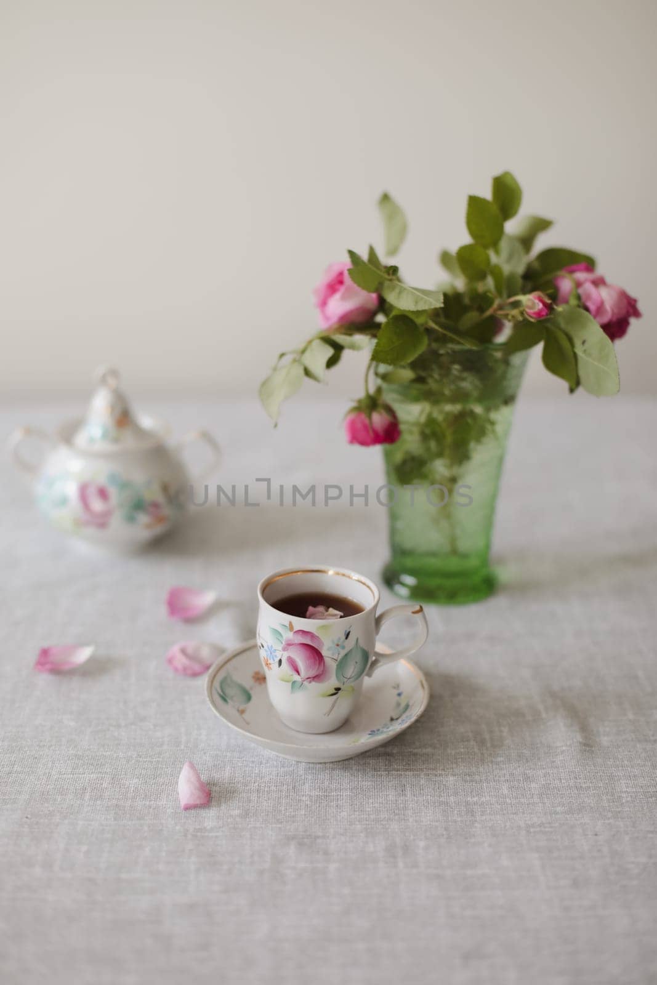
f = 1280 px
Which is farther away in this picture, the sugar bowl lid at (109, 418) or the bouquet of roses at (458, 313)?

The sugar bowl lid

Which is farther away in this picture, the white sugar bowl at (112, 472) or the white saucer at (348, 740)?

The white sugar bowl

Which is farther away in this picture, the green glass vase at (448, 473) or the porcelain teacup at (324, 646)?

The green glass vase

